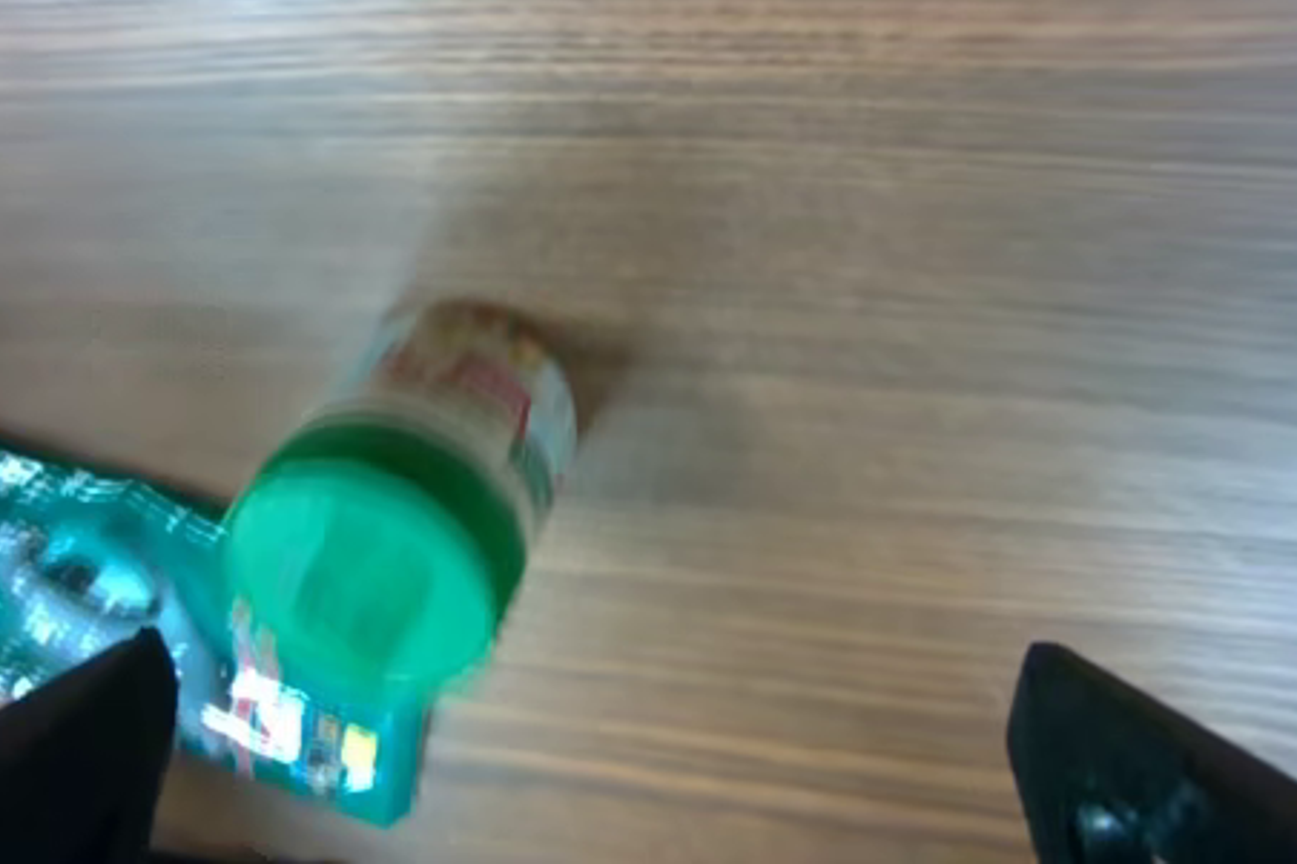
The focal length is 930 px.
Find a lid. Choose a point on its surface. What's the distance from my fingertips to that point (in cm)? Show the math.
Where the fingertips would meet: at (589, 686), depth: about 9.5 cm
Lid: at (360, 575), depth: about 19.9 cm
Forward = object depth - fingertip depth = 19.9 - 9.5 = 10.4 cm
Right of the fingertips: about -4.9 cm
Down from the fingertips: about 1.5 cm
Straight-line distance = sqrt(forward^2 + right^2 + down^2) = sqrt(10.4^2 + (-4.9)^2 + 1.5^2) = 11.6 cm
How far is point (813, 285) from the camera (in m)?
0.237
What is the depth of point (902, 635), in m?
0.283
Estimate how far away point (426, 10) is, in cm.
22.4
